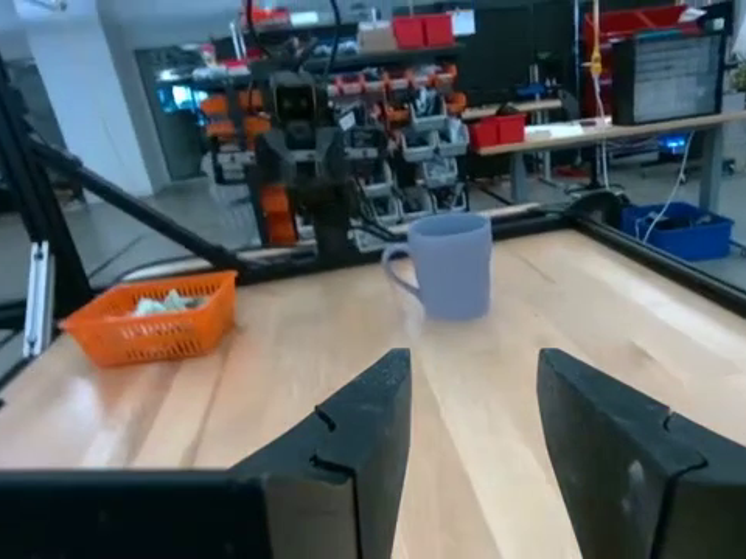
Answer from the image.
[INFO] the blue cup forward distance from tips along the approach axis: 38 cm
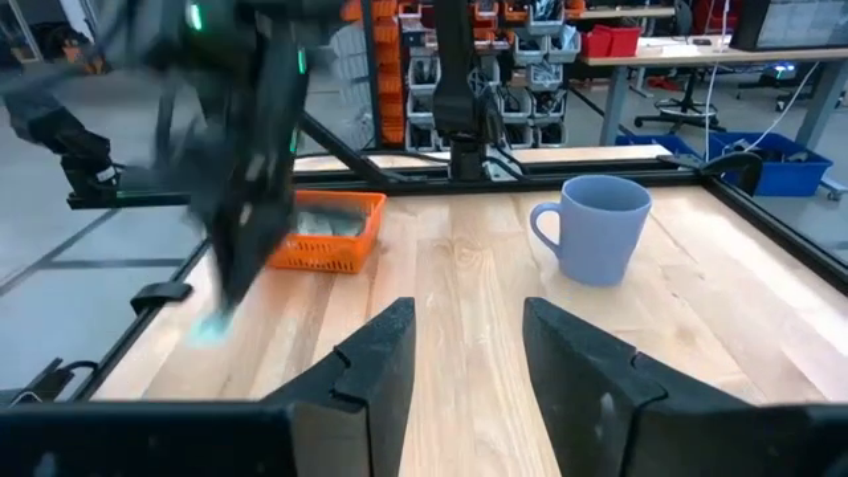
[INFO] the blue cup forward distance from tips along the approach axis: 31 cm
